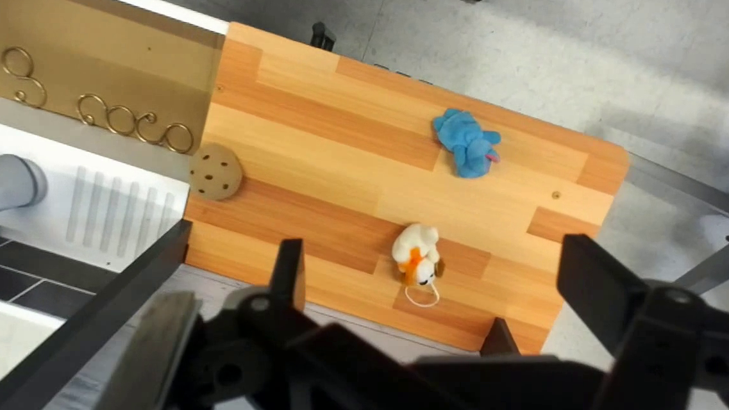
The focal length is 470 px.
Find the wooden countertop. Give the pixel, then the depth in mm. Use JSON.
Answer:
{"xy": [357, 171], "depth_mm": 459}

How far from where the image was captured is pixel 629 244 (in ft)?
3.719

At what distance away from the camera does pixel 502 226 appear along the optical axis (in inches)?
18.32

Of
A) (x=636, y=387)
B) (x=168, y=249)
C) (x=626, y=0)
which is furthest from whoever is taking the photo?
(x=626, y=0)

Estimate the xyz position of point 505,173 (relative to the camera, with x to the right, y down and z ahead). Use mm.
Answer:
(136, -31, 454)

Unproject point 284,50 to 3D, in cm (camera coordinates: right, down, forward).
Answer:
(-7.5, -14.6, 44.2)

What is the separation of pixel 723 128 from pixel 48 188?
1208 millimetres

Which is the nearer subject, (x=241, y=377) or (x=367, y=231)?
(x=241, y=377)

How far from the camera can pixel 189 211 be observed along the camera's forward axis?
491mm

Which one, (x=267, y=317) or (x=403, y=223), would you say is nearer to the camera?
(x=267, y=317)

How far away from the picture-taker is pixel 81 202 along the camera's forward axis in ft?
1.663

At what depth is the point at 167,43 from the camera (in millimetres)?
538

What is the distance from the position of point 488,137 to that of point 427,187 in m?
0.074

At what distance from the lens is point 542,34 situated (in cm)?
95.7

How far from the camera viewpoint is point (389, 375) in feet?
0.263

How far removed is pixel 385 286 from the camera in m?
0.499

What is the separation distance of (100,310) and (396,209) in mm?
268

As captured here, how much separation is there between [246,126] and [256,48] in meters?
0.075
